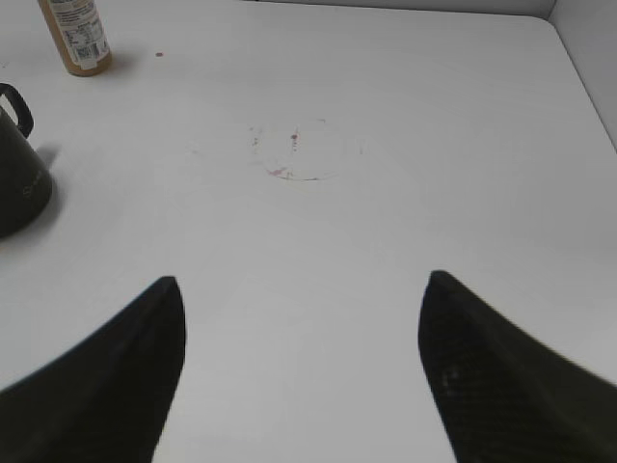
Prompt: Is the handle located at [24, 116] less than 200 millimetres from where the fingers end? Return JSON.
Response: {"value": false}

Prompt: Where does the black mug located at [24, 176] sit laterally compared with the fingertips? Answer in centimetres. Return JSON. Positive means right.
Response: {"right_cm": -21.4}

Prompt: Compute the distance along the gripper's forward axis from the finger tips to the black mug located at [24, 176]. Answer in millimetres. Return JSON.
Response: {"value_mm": 256}

